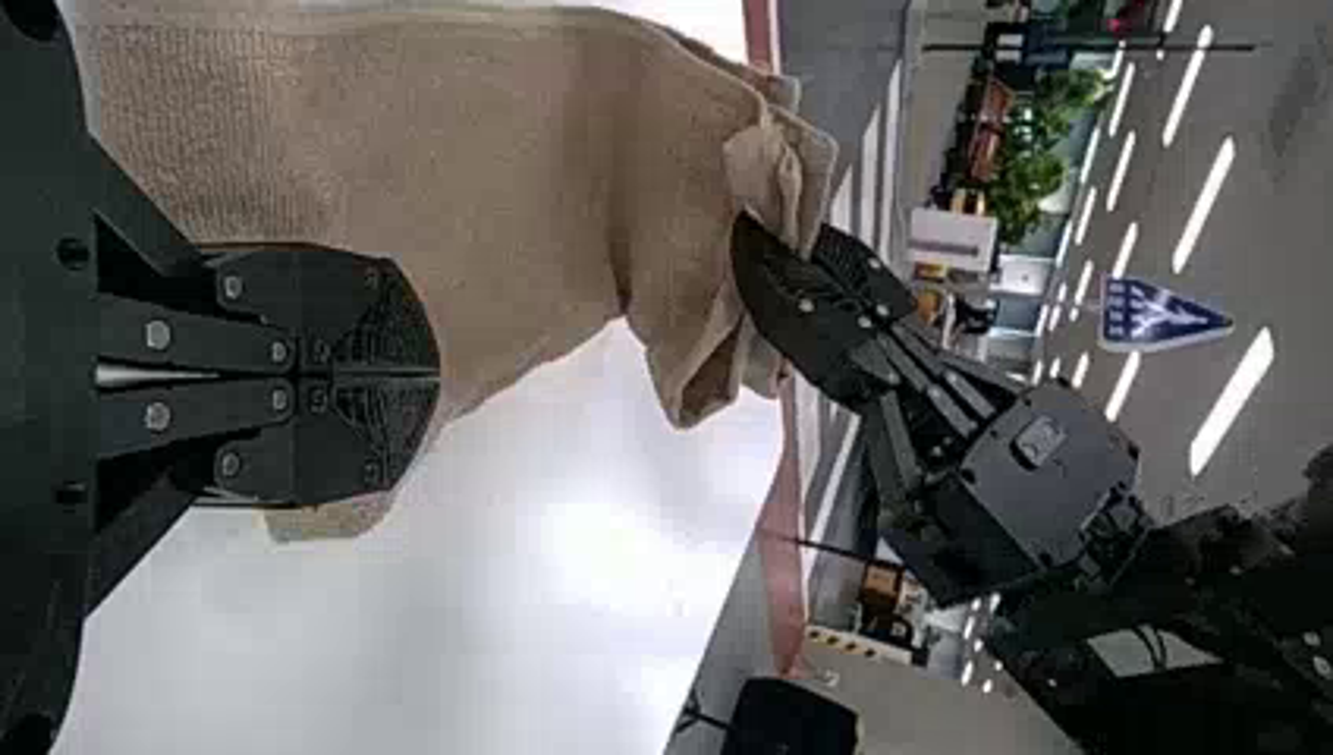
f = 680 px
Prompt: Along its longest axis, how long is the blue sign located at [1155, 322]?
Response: 0.5 metres.

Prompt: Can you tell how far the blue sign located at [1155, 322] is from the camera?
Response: 2.9 metres.

